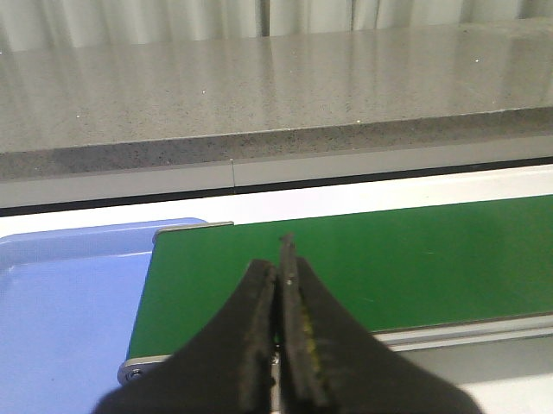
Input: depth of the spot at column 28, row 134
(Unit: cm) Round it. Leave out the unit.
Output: 59
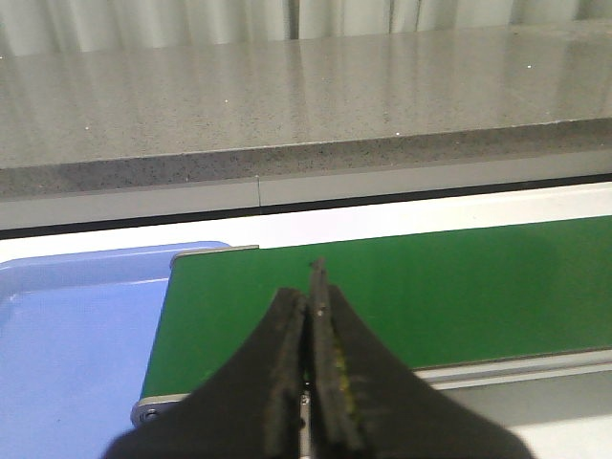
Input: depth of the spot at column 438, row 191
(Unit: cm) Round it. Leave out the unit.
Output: 61
